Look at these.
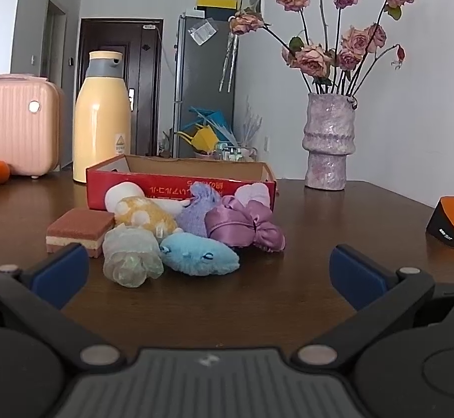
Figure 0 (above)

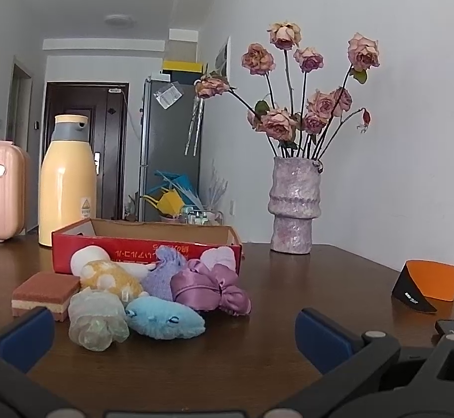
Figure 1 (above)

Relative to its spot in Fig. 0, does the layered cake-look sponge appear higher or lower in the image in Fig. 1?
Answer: lower
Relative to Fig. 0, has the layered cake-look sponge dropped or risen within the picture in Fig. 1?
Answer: dropped
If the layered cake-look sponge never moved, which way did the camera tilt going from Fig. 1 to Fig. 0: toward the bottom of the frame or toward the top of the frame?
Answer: toward the bottom of the frame
